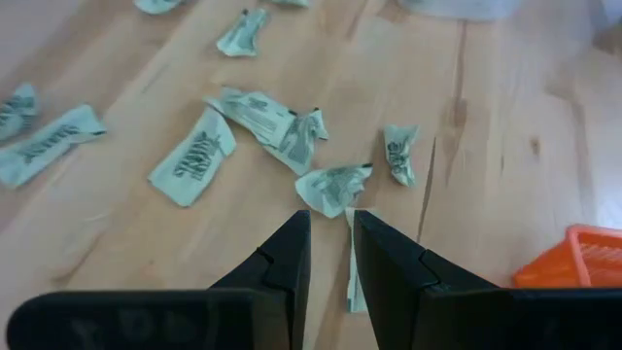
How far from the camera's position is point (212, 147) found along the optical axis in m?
0.199

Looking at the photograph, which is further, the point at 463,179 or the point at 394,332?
the point at 463,179

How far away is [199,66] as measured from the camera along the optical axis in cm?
23.8

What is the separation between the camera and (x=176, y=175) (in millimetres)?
191

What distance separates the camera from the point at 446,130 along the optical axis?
248 mm

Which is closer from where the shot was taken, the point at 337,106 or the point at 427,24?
the point at 337,106

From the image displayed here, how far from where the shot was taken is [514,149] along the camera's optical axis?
0.822 ft

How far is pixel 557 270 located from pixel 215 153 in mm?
202

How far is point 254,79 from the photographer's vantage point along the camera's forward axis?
0.241 meters

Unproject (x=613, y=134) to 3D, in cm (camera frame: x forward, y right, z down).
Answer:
(27.6, 26.8, -3.4)

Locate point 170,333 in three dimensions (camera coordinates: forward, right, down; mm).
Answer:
(37, -16, 19)

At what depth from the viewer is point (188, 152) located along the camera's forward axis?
7.80 inches

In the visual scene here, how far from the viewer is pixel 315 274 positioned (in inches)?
7.20

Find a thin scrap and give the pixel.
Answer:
[352, 282]

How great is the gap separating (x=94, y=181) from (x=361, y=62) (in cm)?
21.3

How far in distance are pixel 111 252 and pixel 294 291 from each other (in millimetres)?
154

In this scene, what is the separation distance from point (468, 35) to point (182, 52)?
0.266 m

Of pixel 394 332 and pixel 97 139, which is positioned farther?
pixel 97 139
